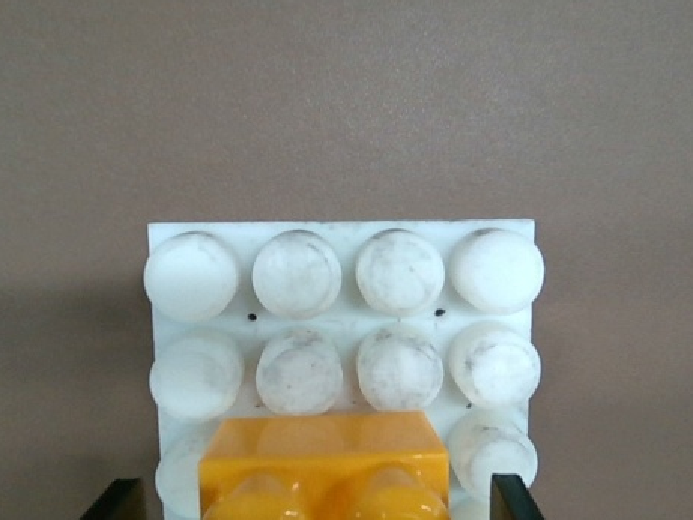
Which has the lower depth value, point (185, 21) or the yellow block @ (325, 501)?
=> The yellow block @ (325, 501)
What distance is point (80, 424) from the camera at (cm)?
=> 20 centimetres
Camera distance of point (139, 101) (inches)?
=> 7 inches
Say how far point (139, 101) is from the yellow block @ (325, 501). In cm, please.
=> 13 centimetres
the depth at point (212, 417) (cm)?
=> 18 centimetres
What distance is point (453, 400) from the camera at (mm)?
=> 192 millimetres
